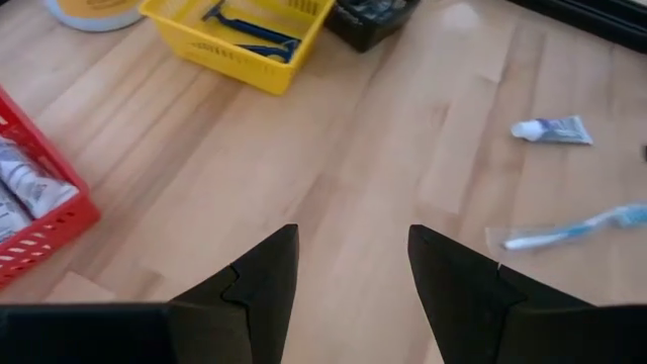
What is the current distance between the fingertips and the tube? ~33.2 cm
